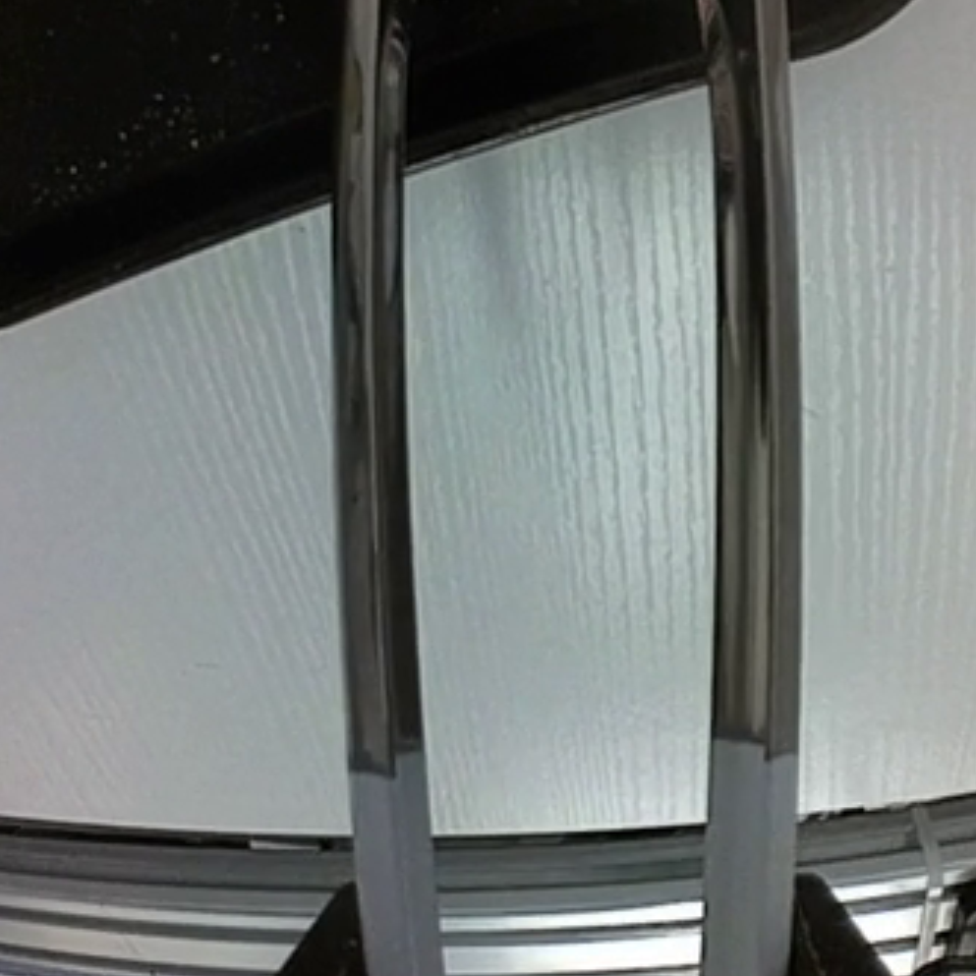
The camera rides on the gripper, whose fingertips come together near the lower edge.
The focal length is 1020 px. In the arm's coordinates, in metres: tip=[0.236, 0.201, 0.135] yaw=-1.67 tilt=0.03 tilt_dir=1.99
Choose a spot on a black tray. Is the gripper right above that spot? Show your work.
Black tray: at (36, 89)
Going straight down, the gripper lands at: (596, 355)
Gap right in the image ≈ -0.118 m
Gap up in the image ≈ 0.067 m
Image right, in the arm's axes = (cos(yaw), sin(yaw)) = (cos(-1.67), sin(-1.67)) = (-0.099, -0.995)
Image up, in the arm's axes = (-sin(yaw), cos(yaw)) = (0.995, -0.099)
Move = gap right * image right + gap up * image up = -0.118 * (-0.099, -0.995) + 0.067 * (0.995, -0.099) = (0.078, 0.111) m
Target = tip + move = (0.236, 0.201) + (0.078, 0.111) = (0.314, 0.312) m
Distance to move = sqrt(0.078^2 + 0.111^2) = 0.136 m
Lined up (within 0.02 m)? 0.136 >= 0.02, so no
